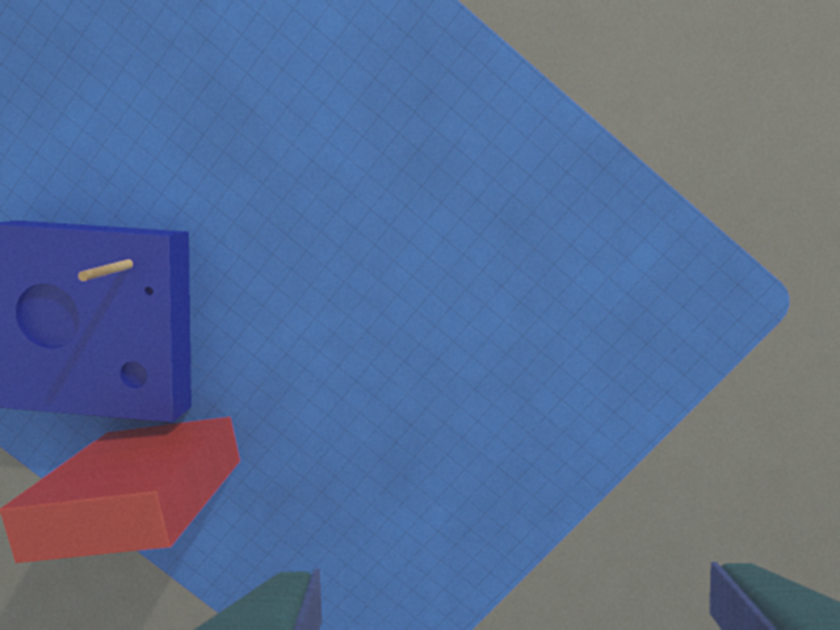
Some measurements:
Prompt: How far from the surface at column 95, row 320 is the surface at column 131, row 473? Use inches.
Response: Around 3 inches.

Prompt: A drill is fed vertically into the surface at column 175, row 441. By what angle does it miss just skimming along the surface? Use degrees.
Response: Around 0°.

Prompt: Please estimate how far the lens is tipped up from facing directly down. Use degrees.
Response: Around 13°.

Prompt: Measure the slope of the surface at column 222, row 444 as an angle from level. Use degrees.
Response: Around 90°.

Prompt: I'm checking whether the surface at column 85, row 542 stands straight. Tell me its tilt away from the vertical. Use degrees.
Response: Around 90°.

